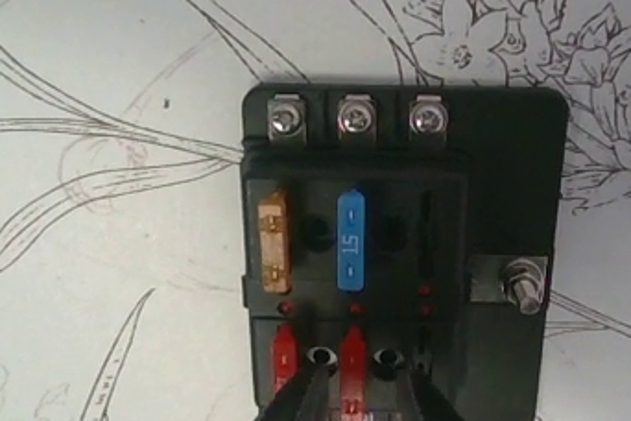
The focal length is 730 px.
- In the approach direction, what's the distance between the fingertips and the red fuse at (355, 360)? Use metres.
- about 0.008 m
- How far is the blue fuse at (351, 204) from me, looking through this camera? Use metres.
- about 0.142 m
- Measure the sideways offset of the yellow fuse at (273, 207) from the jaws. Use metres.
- left 0.013 m
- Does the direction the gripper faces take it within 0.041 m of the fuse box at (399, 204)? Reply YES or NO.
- YES
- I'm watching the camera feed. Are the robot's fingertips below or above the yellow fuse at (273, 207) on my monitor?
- below
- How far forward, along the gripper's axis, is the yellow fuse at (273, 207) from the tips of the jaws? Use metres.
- about 0.024 m
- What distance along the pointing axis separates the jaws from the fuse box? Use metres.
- about 0.028 m
